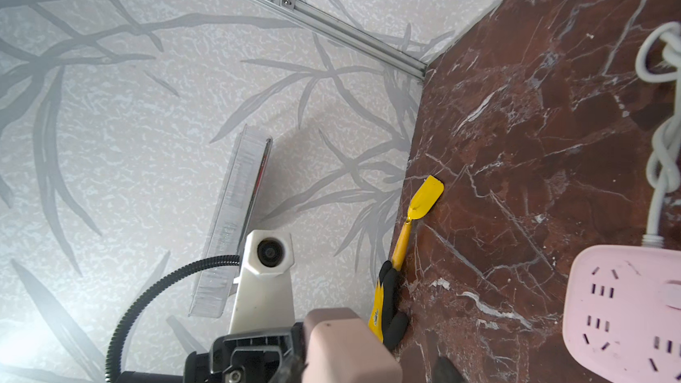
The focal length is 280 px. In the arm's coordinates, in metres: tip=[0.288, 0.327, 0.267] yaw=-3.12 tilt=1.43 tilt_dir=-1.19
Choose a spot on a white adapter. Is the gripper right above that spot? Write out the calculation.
White adapter: pixel (662, 312)
Where the gripper would land: (360, 369)
Gap right in the picture ≈ 0.007 m
Gap up in the picture ≈ 0.051 m
Picture right, in the arm's axes = (cos(yaw), sin(yaw)) = (cos(-3.12), sin(-3.12)) = (-1.000, -0.022)
Picture up, in the arm's axes = (-sin(yaw), cos(yaw)) = (0.022, -1.000)
Move = gap right * picture right + gap up * picture up = 0.007 * (-1.000, -0.022) + 0.051 * (0.022, -1.000) = (-0.006, -0.051) m
Goal = tip + move = (0.288, 0.327) + (-0.006, -0.051) = (0.282, 0.276) m
Distance to move = sqrt((-0.006)^2 + (-0.051)^2) = 0.051 m
Lined up (within 0.02 m)? 0.051 >= 0.02, so no
